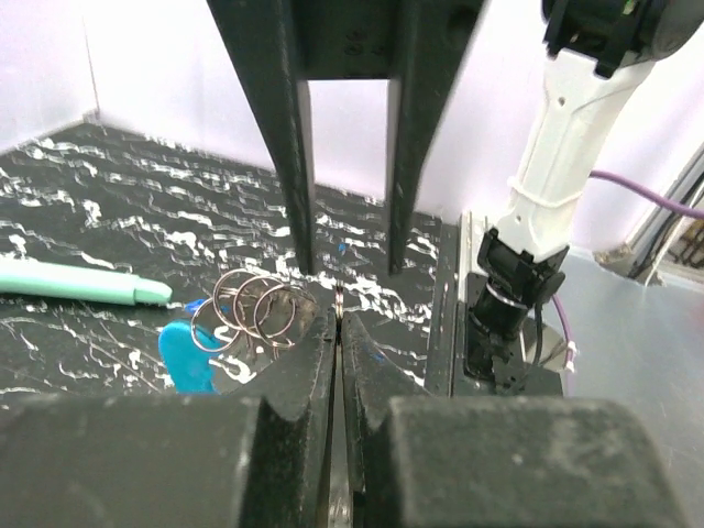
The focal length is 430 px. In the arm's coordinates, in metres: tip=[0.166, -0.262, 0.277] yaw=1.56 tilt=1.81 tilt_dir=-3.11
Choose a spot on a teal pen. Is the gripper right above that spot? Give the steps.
Teal pen: pixel (28, 277)
Spot straight below the gripper: below the image
Offset right in the image ≈ -0.292 m
Offset up in the image ≈ 0.239 m
Image right, in the arm's axes = (cos(yaw), sin(yaw)) = (cos(1.56), sin(1.56)) = (0.011, 1.000)
Image up, in the arm's axes = (-sin(yaw), cos(yaw)) = (-1.000, 0.011)
Move = offset right × image right + offset up × image up = -0.292 × (0.011, 1.000) + 0.239 × (-1.000, 0.011) = (-0.242, -0.289) m
Goal = tip + move = (0.166, -0.262) + (-0.242, -0.289) = (-0.076, -0.551) m
Length of the move = √((-0.242)² + (-0.289)²) = 0.377 m
Lined up (within 0.02 m)? 0.377 ≥ 0.02, so no
